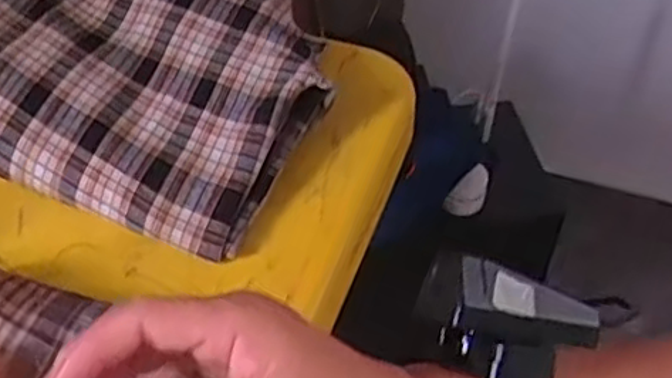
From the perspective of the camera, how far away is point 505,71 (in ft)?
3.649

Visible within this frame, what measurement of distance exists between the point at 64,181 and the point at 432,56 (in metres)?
0.728

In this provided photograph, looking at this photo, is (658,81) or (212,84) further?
(658,81)

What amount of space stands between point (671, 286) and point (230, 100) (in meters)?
1.113

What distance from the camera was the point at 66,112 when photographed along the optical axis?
1.558ft

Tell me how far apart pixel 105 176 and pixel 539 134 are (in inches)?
33.95

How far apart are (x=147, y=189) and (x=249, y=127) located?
0.230 ft

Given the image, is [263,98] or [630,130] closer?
[263,98]

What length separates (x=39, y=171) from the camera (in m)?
0.460

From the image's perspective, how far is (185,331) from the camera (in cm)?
29.9

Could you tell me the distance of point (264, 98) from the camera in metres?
0.485

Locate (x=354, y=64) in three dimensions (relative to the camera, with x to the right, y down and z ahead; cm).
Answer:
(1.2, -8.5, 55.4)

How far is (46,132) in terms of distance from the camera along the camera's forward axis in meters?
0.468

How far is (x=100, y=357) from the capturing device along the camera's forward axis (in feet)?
0.979

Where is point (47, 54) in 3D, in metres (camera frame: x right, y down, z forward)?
(-0.185, -0.086, 0.502)

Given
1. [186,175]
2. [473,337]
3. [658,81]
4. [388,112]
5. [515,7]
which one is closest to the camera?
[473,337]

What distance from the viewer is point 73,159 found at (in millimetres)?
462

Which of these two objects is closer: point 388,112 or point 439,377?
point 439,377

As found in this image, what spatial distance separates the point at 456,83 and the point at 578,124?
190 mm

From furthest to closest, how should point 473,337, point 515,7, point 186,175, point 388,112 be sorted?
point 515,7
point 388,112
point 186,175
point 473,337

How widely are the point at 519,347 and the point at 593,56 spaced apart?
0.830m

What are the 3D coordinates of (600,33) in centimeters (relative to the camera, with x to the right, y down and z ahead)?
(32.5, -19.3, 102.2)

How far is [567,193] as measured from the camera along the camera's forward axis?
1.281 m
